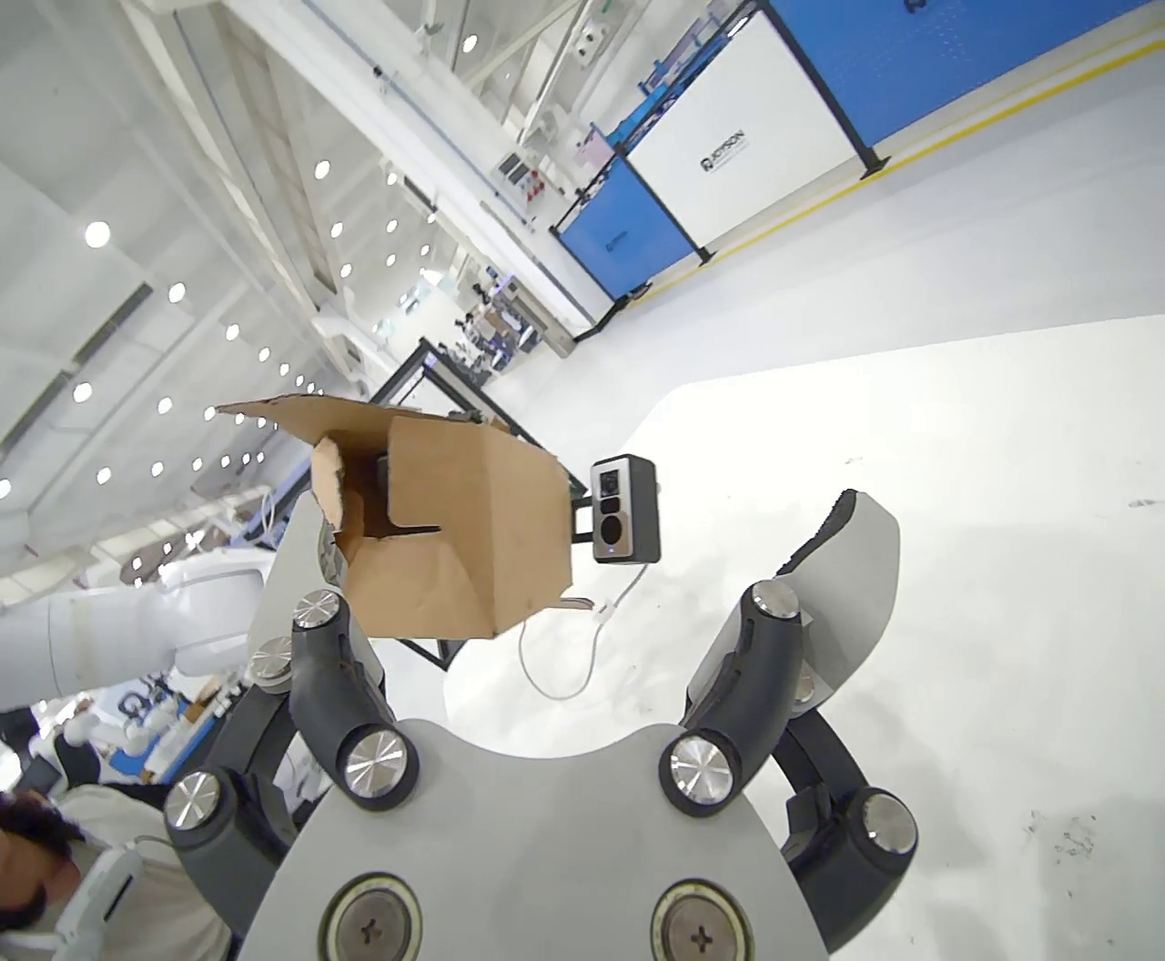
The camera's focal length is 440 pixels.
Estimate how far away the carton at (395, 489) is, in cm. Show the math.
True span ~ 8.7 cm
Endpoints: (390, 637), (399, 409)
Span in pixels = sqrt((399 - 390)**2 + (637 - 409)**2) = 228 px
Depth = focal length * true span / span in pixels = 440 * 8.7 / 228 = 16.8 cm
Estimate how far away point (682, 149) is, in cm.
296.2
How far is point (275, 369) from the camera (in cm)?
554.4
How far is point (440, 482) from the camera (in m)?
0.16
